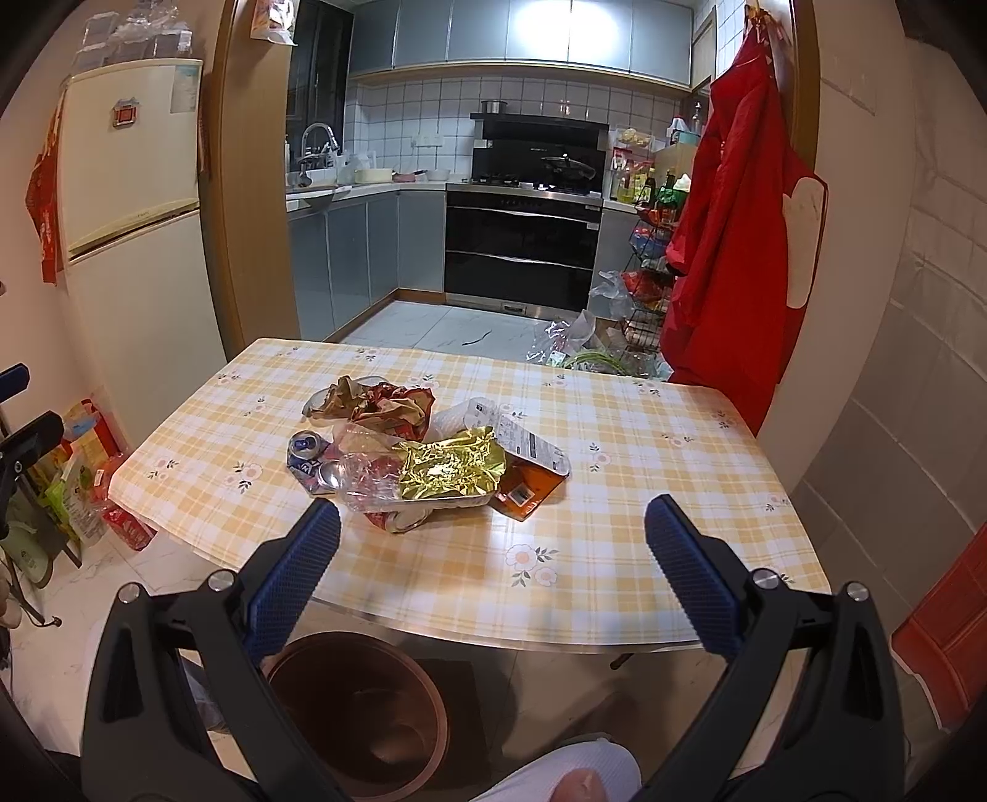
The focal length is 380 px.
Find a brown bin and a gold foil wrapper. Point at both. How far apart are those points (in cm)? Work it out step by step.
Brown bin: pixel (364, 706), depth ≈ 46.9 cm
Gold foil wrapper: pixel (467, 463), depth ≈ 44.2 cm
Offset in the image plane ≈ 50.3 cm
Depth offset = 46.9 − 44.2 = 2.7 cm
Distance = √(offset in the image plane² + depth offset²) = √(50.3² + 2.7²) = 50.4 cm
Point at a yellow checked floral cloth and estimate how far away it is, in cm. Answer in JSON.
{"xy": [574, 577], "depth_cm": 41.2}
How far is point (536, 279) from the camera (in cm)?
219.8
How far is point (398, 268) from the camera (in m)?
2.327
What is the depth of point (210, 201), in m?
0.804
